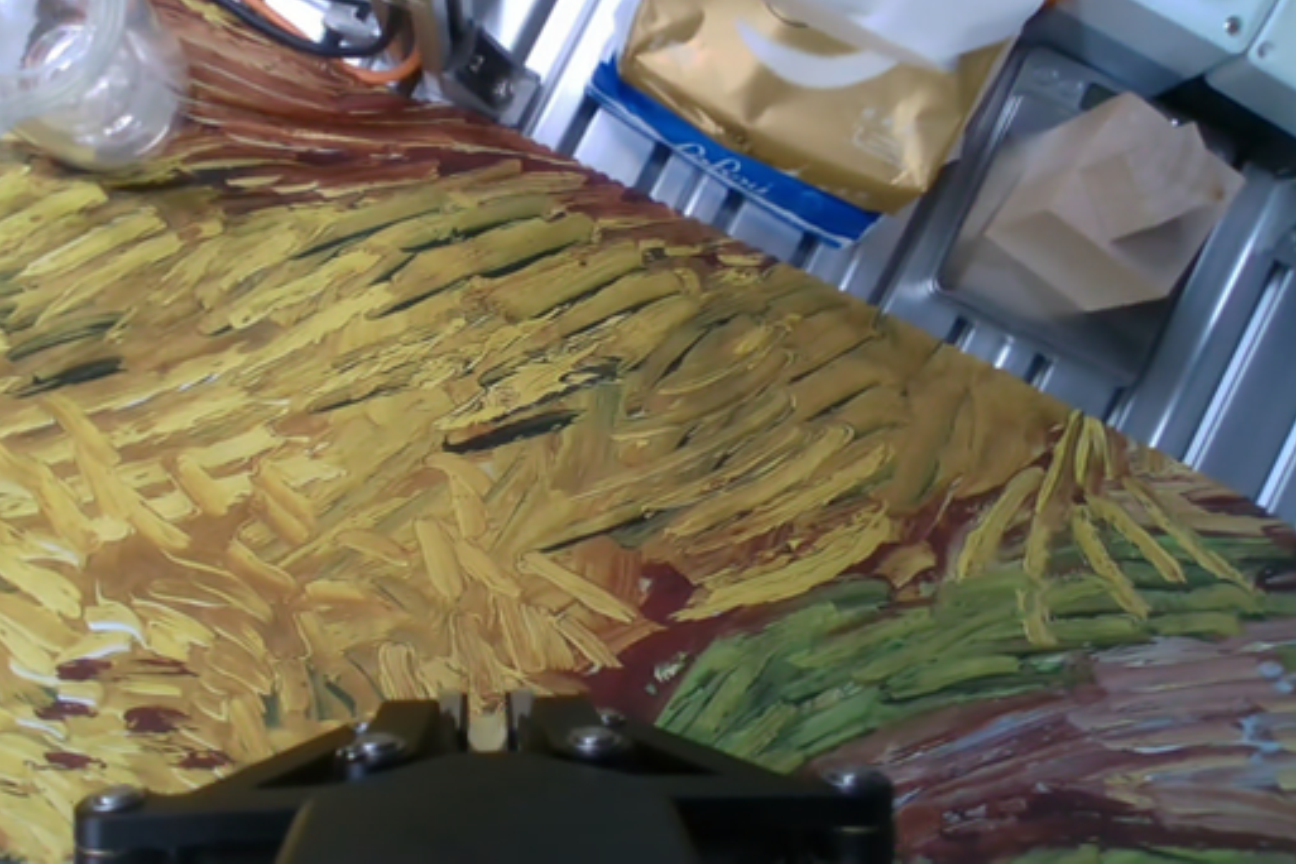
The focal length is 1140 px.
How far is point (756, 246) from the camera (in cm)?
52.5
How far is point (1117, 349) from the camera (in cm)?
52.1
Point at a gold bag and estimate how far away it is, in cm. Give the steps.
Position in the image: (860, 140)
Opposite edges: (626, 39), (959, 134)
Span in the image = √((959 − 626)² + (134 − 39)²) = 346 px
Real span ≈ 13.4 cm
Distance from the camera = focal length × real span / span in the image = 1140 × 13.4 / 346 = 44.2 cm
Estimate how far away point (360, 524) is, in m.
0.516
